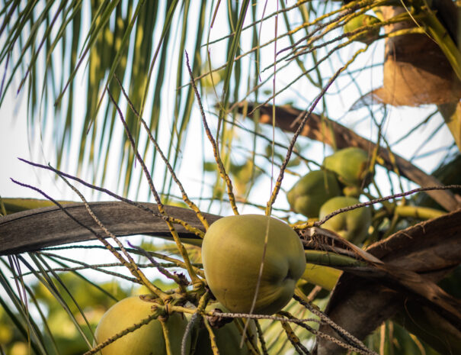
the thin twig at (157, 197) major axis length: 0.4 m
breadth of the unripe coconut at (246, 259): 0.2 m
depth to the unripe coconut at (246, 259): 1.6 m
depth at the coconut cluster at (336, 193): 2.9 m
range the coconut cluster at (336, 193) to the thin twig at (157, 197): 1.3 m
